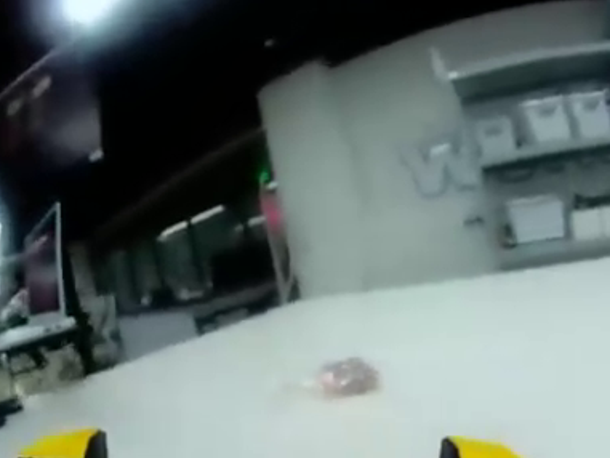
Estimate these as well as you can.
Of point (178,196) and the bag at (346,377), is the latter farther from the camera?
nope

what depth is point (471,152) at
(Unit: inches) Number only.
92.8

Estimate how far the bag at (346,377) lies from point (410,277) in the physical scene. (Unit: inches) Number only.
123.4

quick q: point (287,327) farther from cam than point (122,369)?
yep

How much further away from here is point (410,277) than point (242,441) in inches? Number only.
119.9

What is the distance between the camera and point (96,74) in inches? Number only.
23.3

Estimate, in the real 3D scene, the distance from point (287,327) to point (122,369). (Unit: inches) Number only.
16.5

